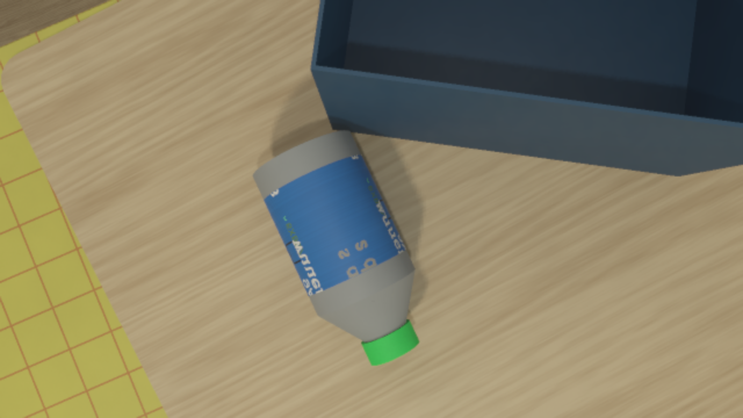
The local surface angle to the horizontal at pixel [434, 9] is 0°.
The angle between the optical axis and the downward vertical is 2°.
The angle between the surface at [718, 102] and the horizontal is 90°.
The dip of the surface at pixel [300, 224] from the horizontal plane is 30°.
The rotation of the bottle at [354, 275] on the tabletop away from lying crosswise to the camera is 65°.
